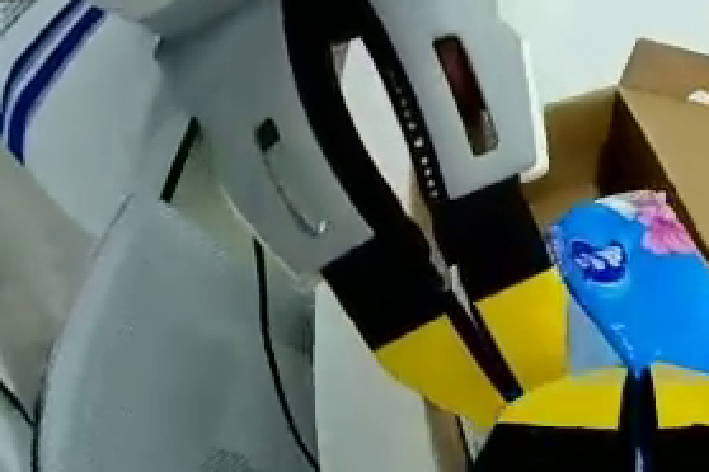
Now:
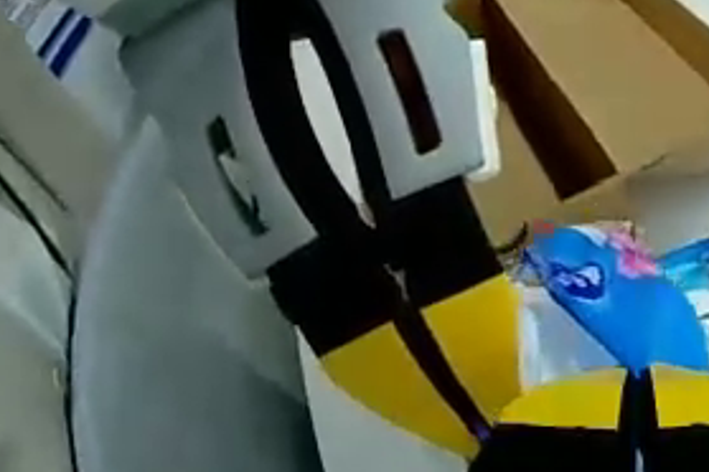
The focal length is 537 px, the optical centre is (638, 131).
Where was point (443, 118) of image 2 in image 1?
moved
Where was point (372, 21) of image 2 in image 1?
moved
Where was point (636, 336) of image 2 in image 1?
moved
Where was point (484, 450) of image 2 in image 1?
on the gripper
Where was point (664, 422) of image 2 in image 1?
on the gripper
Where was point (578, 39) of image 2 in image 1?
out of view
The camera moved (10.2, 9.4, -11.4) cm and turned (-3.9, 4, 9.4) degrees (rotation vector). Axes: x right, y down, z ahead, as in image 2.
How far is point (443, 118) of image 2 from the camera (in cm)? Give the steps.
Match in image 1: it moved, so can't triangulate
Depth by eye ≈ 10.4 cm
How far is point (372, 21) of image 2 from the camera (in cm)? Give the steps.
Match in image 1: it moved, so can't triangulate
Depth by eye ≈ 9.8 cm
